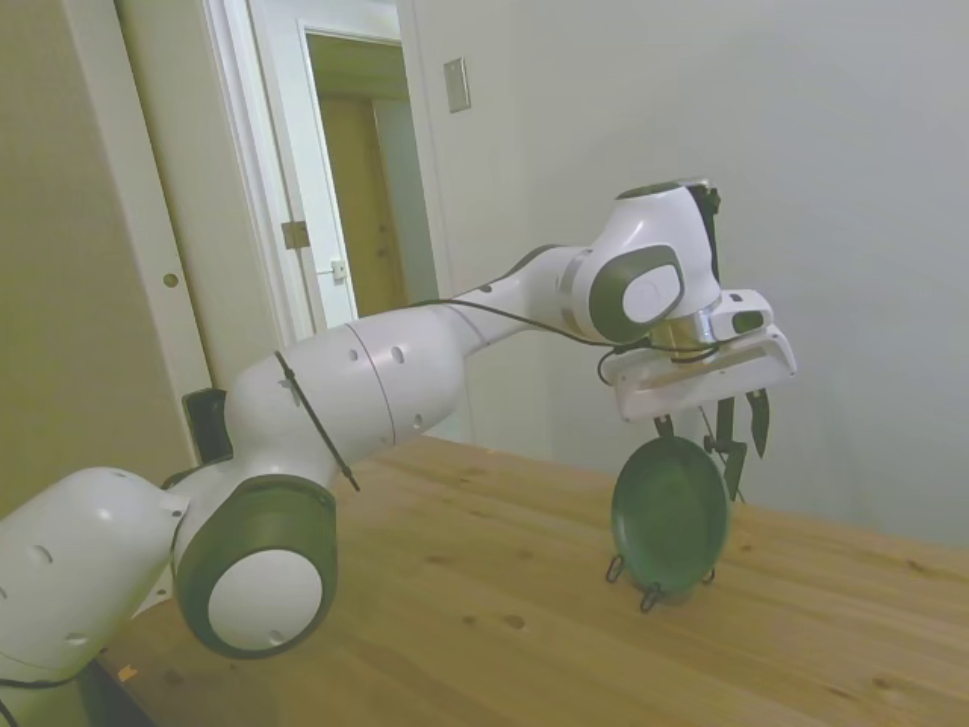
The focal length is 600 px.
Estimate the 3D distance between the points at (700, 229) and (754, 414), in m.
0.232
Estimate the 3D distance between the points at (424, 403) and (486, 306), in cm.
18.0
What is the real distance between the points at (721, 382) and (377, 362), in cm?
40.4
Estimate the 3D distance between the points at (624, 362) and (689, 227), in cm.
16.8
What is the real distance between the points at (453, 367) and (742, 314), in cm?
31.8
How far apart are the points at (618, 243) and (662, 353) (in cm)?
14.7
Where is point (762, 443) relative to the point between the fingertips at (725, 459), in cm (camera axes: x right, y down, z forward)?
3.1, -2.4, -2.9
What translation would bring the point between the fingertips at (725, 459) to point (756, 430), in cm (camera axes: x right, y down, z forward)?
2.1, -3.9, -3.5
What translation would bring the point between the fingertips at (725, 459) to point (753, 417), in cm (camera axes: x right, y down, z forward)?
1.4, -5.5, -4.2
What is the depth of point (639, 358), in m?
0.671
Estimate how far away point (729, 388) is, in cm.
66.3
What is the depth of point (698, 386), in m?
0.667
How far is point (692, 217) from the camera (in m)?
0.580
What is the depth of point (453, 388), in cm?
49.3
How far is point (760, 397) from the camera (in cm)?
67.1
